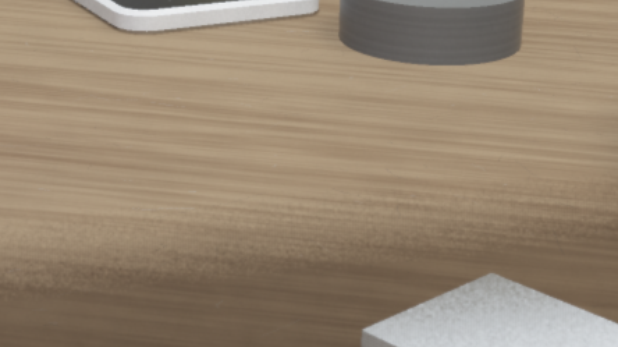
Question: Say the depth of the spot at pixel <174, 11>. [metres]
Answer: Somewhere near 0.502 metres.

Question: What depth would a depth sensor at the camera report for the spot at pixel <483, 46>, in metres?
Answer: The spot at pixel <483, 46> sits about 0.480 metres away.

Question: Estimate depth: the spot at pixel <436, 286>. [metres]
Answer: Maybe 0.324 metres.

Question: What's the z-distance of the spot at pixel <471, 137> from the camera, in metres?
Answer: I'd say 0.415 metres.

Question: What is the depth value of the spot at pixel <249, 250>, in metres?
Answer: 0.340 metres, roughly.

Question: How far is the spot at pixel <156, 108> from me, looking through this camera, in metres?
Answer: Somewhere near 0.431 metres.

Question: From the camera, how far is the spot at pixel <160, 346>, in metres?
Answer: It's about 0.296 metres away.

